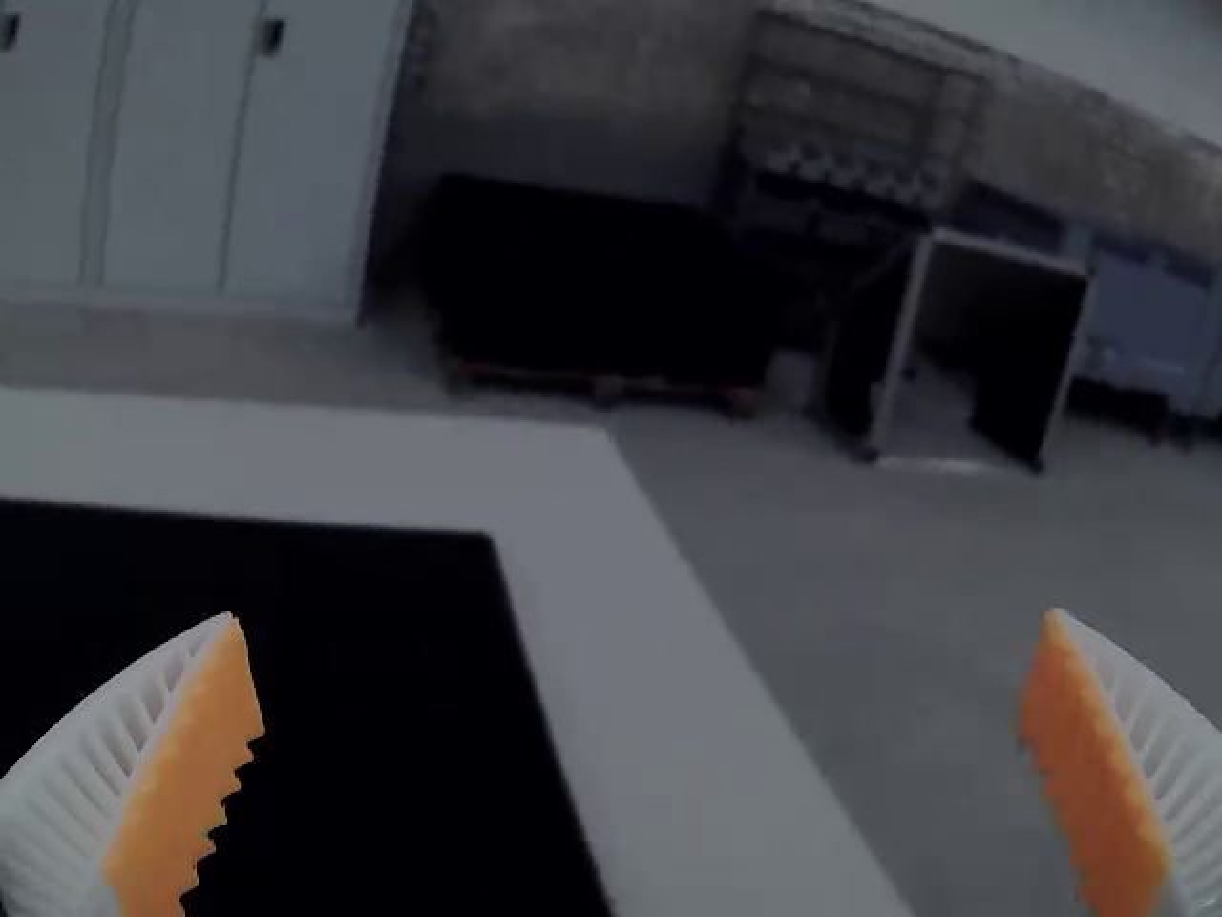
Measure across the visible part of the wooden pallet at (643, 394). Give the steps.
Physical size ≈ 98.5 cm
Edges: (446, 374), (759, 407)
Size in pixels = √((759 − 446)² + (407 − 374)²) = 315 px
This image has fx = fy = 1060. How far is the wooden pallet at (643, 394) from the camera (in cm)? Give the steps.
Distance from the camera = focal length × physical size / size in pixels = 1060 × 98.5 / 315 = 331.5 cm
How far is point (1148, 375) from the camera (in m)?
3.96
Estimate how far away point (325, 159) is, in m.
3.07
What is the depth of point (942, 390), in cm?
393.9
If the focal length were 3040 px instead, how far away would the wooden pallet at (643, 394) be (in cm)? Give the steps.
Distance from the camera = focal length × physical size / size in pixels = 3040 × 98.5 / 315 = 950.6 cm
